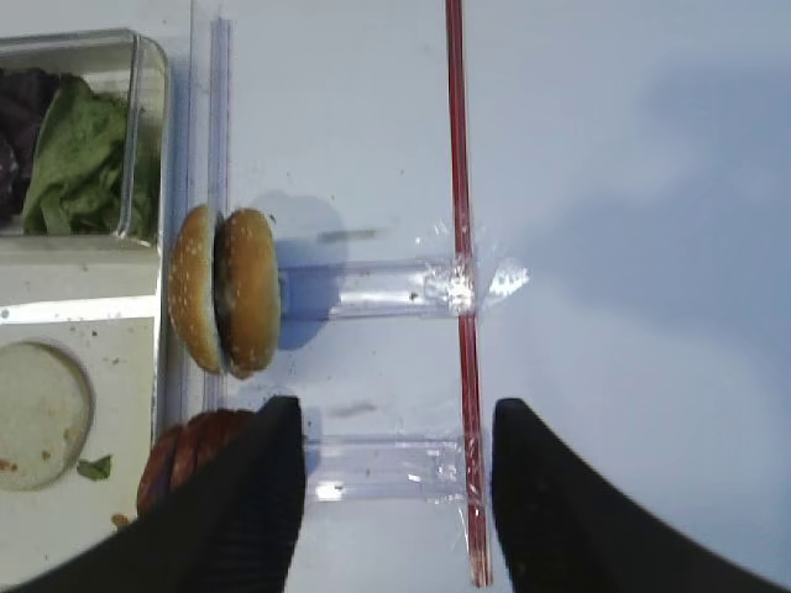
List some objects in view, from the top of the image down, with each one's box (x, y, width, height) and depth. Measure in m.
- clear plastic container: [0, 30, 169, 221]; 0.435 m
- green lettuce leaf: [22, 77, 136, 161]; 0.383 m
- sesame burger bun: [168, 205, 56, 169]; 0.308 m
- sesame burger bun: [214, 209, 67, 170]; 0.316 m
- round white tortilla: [0, 342, 91, 148]; 0.393 m
- green lettuce leaf: [77, 455, 35, 26]; 0.393 m

